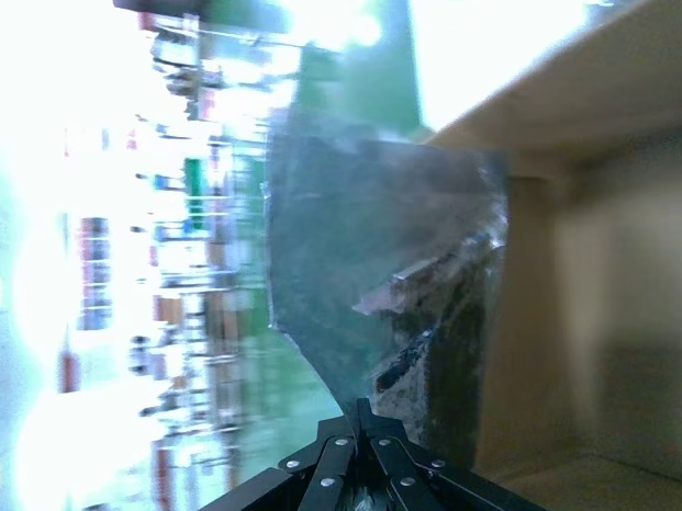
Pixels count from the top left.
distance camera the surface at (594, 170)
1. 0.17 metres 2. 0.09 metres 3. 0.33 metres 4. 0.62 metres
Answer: 3
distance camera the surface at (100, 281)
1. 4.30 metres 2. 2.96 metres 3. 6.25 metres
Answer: 3
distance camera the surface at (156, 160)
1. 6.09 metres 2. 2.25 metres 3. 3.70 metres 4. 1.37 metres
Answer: 1
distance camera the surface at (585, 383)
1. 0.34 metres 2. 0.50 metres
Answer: 1
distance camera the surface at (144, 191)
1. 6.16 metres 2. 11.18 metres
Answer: 1
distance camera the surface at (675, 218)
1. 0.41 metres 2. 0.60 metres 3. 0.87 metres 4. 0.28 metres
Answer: 4
